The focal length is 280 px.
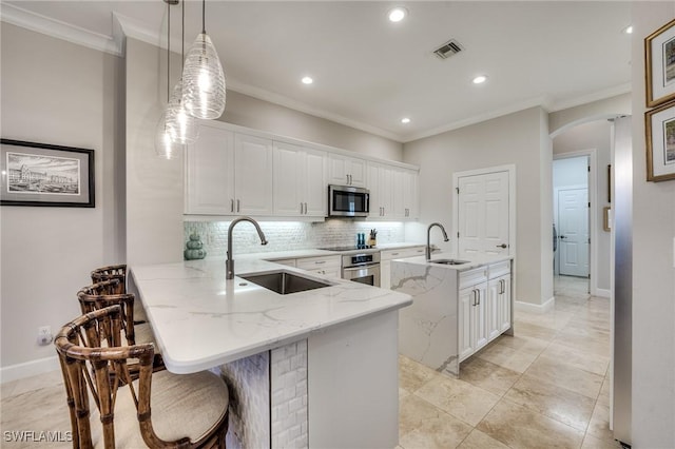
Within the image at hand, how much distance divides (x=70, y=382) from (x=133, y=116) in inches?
95.2

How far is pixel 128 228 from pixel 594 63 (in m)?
4.94

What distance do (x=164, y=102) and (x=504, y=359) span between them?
159 inches

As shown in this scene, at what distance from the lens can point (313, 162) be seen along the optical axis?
395 cm

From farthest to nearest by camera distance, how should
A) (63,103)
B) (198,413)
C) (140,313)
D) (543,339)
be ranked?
1. (543,339)
2. (63,103)
3. (140,313)
4. (198,413)

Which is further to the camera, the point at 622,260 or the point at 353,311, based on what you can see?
the point at 622,260

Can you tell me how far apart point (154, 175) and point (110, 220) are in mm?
643

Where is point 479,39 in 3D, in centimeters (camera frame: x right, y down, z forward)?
(133, -173, 262)

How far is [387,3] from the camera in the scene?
220cm

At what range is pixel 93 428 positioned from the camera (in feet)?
3.19

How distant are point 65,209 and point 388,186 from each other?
4158 millimetres

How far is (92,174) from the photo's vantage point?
2.55 m

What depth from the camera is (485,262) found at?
2668mm

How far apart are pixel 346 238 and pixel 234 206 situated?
209 cm

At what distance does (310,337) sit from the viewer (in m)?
1.07

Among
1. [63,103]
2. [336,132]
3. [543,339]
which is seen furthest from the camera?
[336,132]

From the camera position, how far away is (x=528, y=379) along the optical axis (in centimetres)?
233

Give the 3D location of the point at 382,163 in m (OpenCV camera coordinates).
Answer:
(0.78, -1.05, 4.88)

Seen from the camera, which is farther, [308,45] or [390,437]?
[308,45]

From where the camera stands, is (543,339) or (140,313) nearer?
(140,313)

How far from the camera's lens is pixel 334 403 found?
1148mm

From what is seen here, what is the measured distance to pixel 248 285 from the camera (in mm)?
1682

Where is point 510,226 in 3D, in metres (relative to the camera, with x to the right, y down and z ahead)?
(2.53, 0.02, 4.09)
